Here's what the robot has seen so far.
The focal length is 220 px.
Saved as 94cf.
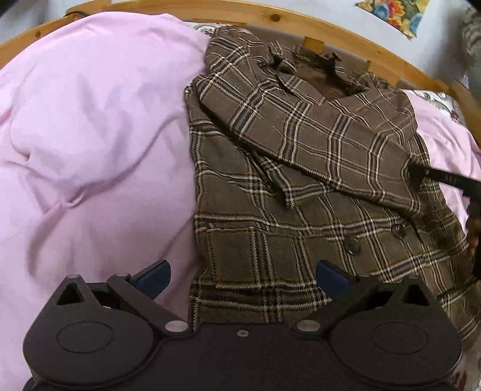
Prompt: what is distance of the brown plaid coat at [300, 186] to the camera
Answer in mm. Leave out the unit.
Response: 268

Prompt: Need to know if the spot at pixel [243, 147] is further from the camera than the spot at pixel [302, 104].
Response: no

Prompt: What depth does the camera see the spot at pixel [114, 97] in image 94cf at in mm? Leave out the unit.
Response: 180

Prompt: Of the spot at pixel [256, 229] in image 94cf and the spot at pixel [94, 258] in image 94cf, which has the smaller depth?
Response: spot at pixel [94, 258] in image 94cf

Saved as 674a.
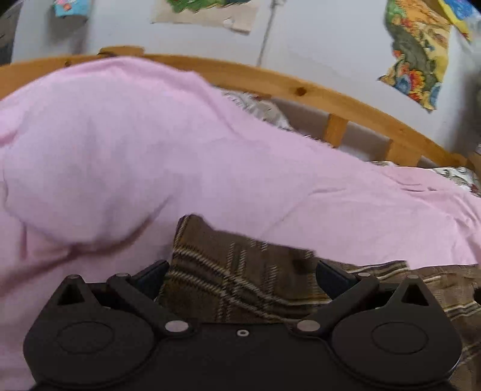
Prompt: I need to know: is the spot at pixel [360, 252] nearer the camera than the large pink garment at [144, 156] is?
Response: no

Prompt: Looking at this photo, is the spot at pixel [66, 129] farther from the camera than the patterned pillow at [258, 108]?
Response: no

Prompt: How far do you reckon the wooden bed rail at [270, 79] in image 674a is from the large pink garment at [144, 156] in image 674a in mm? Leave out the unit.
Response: 346

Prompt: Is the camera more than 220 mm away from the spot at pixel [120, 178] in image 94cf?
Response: no

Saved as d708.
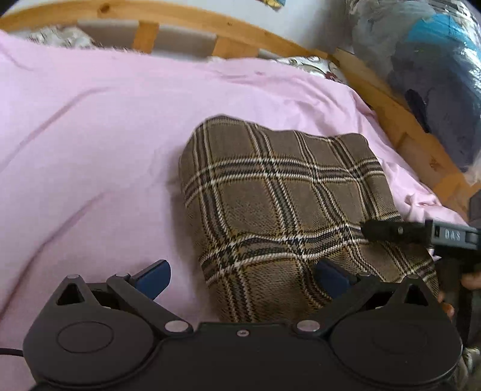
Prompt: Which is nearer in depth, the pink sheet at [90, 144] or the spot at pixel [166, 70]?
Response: pink sheet at [90, 144]

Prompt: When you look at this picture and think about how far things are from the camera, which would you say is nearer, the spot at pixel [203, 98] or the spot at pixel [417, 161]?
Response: spot at pixel [203, 98]

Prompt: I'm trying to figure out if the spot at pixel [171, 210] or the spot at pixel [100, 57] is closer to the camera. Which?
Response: spot at pixel [171, 210]

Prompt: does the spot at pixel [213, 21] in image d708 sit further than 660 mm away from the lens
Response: no

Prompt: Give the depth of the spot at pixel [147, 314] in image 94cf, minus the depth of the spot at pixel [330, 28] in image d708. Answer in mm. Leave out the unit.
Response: -477

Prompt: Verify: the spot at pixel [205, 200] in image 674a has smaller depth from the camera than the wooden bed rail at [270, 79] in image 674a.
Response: yes

